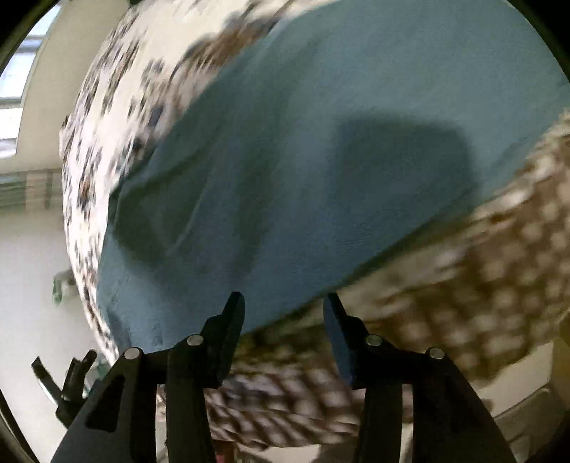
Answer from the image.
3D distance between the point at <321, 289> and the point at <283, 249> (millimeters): 36
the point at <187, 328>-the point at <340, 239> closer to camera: point at <340, 239>
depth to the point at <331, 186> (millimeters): 129
